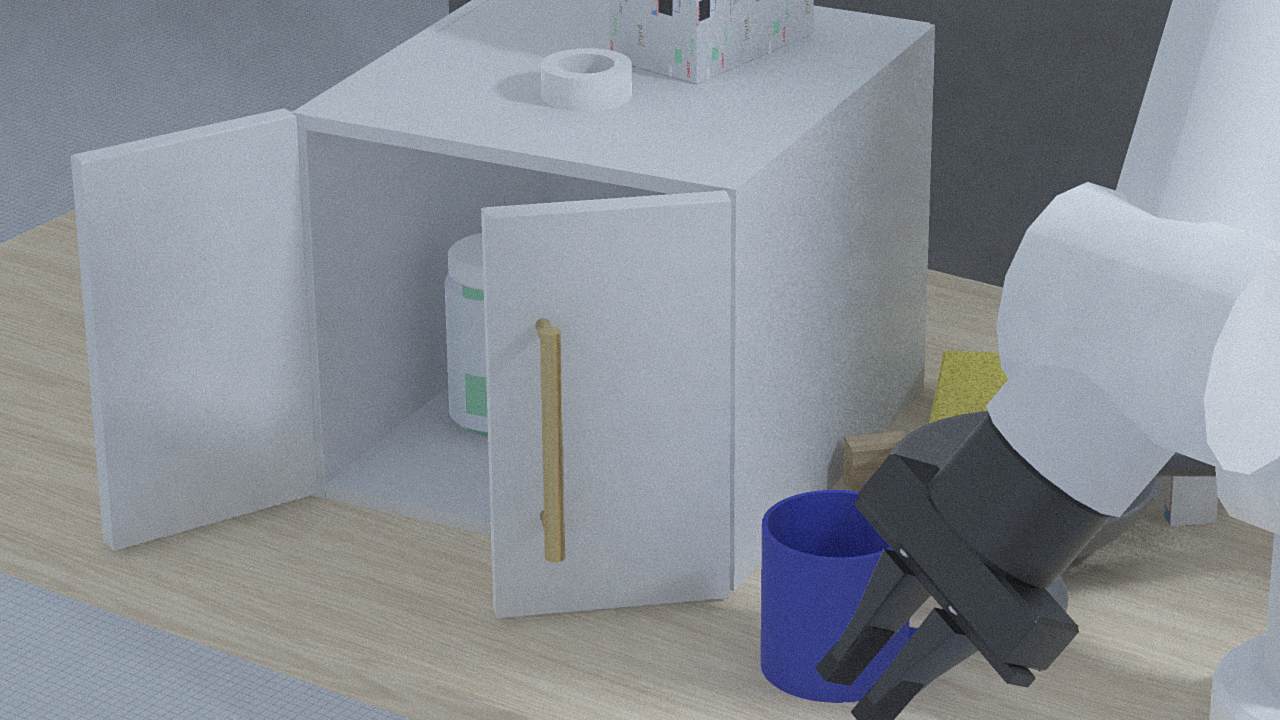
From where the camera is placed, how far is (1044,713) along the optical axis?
1.747 meters

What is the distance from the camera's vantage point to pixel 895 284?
2017 mm

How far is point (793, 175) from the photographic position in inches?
72.29

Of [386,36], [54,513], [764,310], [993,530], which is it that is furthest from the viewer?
[386,36]

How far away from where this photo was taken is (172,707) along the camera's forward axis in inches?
129.70

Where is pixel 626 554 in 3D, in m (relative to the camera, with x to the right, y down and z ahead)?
(-0.007, 0.106, 1.833)

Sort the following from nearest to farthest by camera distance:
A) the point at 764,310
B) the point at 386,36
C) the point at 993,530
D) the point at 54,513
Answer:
the point at 993,530 → the point at 764,310 → the point at 54,513 → the point at 386,36

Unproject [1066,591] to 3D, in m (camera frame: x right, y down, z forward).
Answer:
(0.229, 0.124, 1.806)

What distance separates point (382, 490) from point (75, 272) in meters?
0.413

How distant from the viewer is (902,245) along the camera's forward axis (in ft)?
6.613

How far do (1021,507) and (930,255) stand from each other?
4.021ft

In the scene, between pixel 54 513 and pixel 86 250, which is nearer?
pixel 86 250

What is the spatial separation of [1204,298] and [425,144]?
2.188ft

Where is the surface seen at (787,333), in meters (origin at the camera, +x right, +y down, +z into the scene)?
(0.082, -0.015, 1.871)

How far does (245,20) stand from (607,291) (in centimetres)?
344.7

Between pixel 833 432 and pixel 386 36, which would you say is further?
pixel 386 36

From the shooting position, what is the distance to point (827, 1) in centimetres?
251.0

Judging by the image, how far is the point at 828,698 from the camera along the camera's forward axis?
69.19 inches

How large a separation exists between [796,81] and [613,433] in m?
0.250

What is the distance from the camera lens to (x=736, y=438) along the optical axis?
72.04 inches

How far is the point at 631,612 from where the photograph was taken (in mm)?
1847

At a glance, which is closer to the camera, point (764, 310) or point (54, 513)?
point (764, 310)

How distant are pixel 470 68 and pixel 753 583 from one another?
33.9 centimetres
